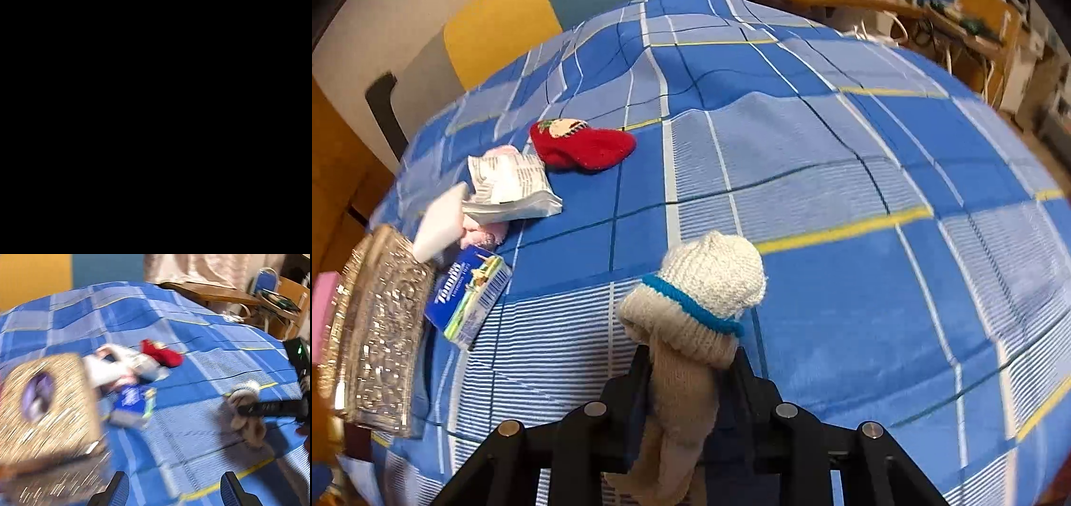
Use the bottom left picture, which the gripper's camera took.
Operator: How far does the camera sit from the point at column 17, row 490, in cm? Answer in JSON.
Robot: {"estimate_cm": 13}
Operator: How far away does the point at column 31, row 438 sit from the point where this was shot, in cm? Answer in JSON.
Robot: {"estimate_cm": 14}
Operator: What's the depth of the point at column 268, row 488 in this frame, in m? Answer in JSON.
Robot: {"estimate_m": 0.21}
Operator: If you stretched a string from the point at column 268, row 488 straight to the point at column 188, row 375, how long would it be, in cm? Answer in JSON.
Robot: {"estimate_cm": 26}
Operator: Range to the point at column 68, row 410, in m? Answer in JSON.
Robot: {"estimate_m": 0.17}
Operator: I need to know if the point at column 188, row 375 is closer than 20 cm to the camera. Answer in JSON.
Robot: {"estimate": false}
